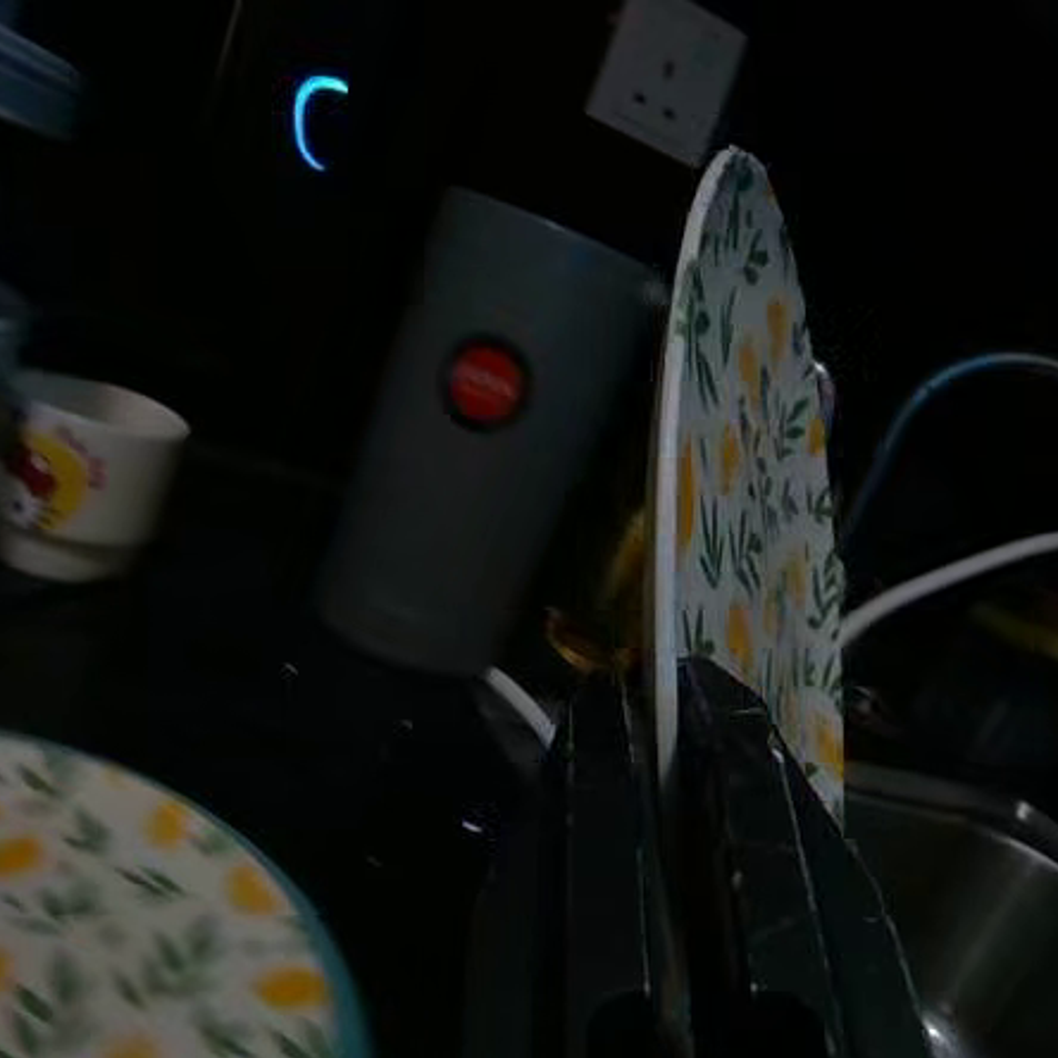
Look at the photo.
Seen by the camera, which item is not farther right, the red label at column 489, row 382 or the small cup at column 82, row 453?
The small cup.

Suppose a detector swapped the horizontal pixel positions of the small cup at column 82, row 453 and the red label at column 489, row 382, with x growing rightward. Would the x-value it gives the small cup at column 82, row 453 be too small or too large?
Too large.

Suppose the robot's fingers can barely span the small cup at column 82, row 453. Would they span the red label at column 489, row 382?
Yes.

